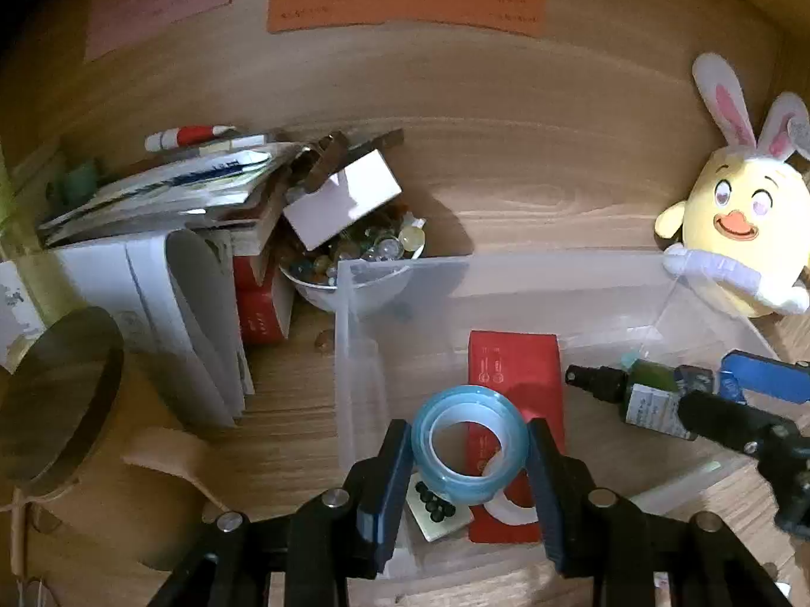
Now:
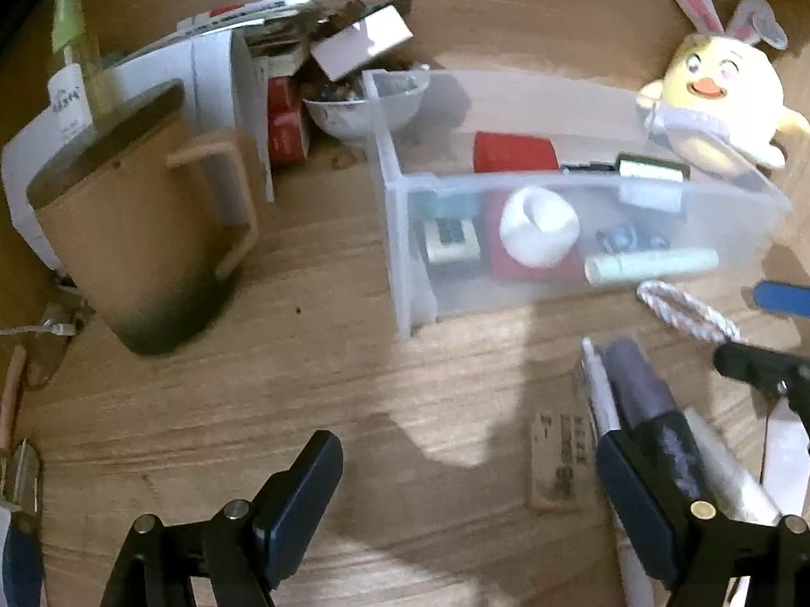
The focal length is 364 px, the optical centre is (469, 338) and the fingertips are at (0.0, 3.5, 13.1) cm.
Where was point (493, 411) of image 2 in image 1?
out of view
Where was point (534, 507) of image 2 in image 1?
out of view
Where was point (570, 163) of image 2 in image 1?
[577, 363]
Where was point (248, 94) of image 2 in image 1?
[206, 294]
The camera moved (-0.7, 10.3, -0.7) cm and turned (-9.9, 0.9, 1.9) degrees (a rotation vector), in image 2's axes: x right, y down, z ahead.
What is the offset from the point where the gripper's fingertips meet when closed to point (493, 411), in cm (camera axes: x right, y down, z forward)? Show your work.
In image 1: out of view, so can't triangulate
Depth ≈ 14.4 cm
Right of the camera = (x − centre x) × depth ÷ focal length = (493 − 469) × 14.4 ÷ 364 = 0.9 cm
Down from the camera = (y − centre y) × depth ÷ focal length = (411 − 338) × 14.4 ÷ 364 = 2.9 cm
From the fingertips = (right, down, depth) − fingertips = (0.9, 2.9, 14.4) − (0.0, 3.5, 13.1) = (0.9, -0.6, 1.3) cm
Between the fingers? maybe
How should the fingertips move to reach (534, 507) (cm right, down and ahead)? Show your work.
In image 1: out of view, so can't triangulate
Depth ≈ 11.5 cm
Right of the camera ≈ 2.3 cm
Down from the camera ≈ 5.9 cm
From the fingertips = (right, down, depth) − fingertips = (2.3, 5.9, 11.5) − (0.0, 3.5, 13.1) = (2.3, 2.4, -1.6) cm
Between the fingers? no
